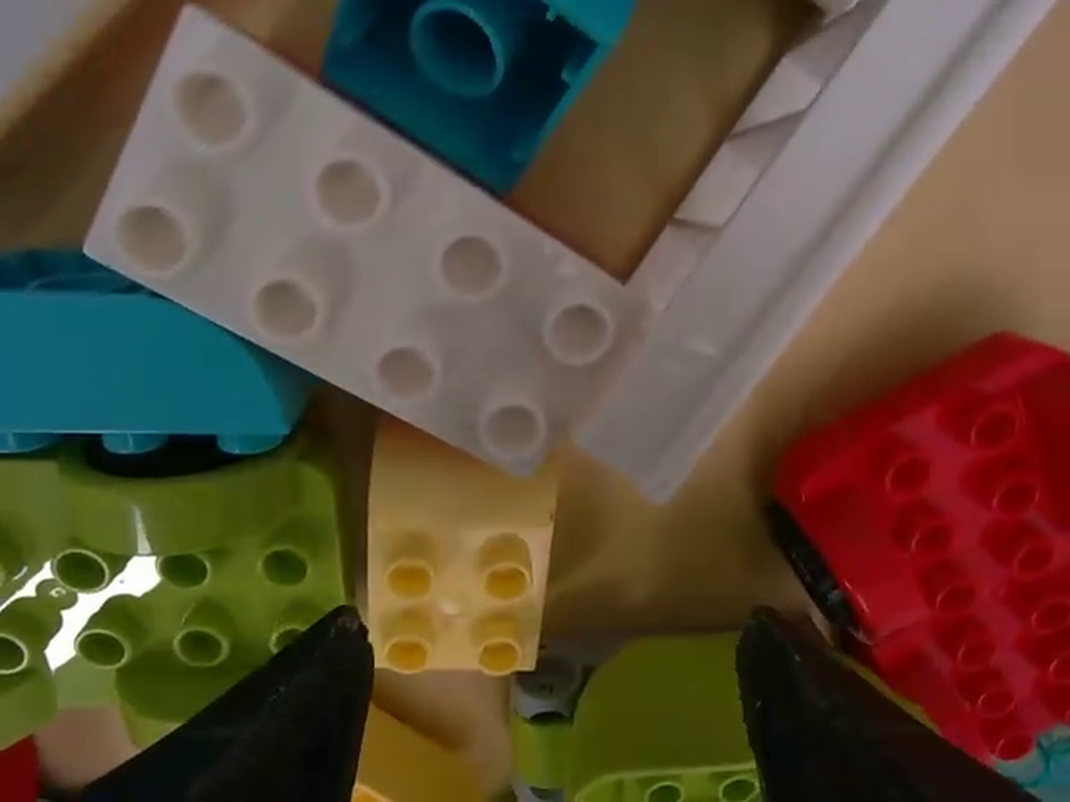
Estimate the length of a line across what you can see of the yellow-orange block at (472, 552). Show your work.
True span ≈ 3.2 cm
Opposite edges: (368, 542), (546, 559)
Apparent span = sqrt((546 - 368)^2 + (559 - 542)^2) = 179 px
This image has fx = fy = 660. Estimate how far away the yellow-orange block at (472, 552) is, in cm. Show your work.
Distance = focal length * true span / apparent span = 660 * 3.2 / 179 = 11.8 cm
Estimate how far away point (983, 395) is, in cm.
11.6
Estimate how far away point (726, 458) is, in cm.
13.6
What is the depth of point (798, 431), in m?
0.135
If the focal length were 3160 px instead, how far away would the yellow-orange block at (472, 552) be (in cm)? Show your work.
Distance = focal length * true span / apparent span = 3160 * 3.2 / 179 = 56.5 cm
